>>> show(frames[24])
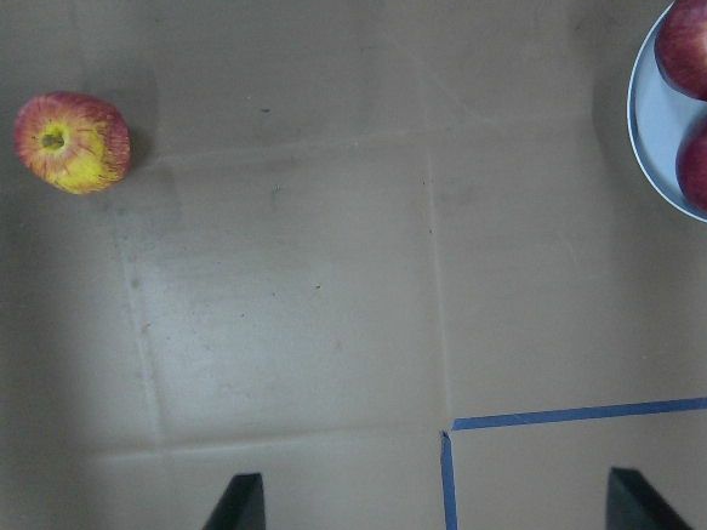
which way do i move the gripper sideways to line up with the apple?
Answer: left
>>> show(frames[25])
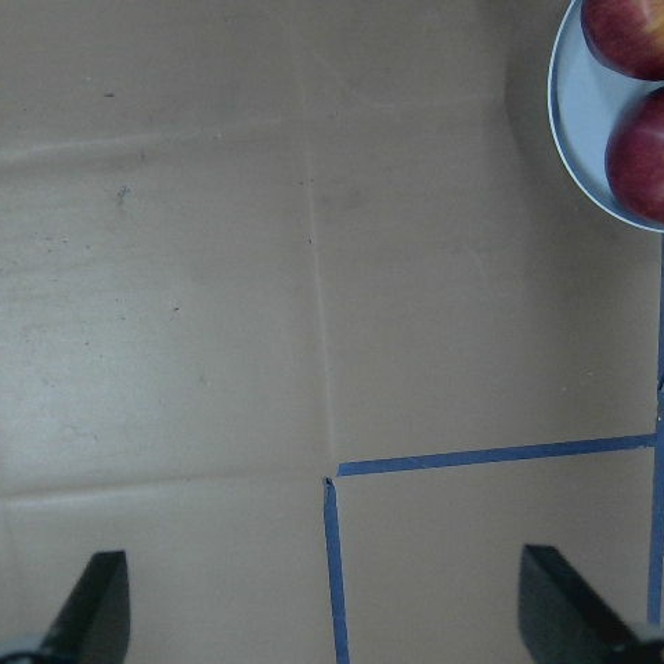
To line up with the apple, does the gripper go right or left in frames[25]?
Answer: right
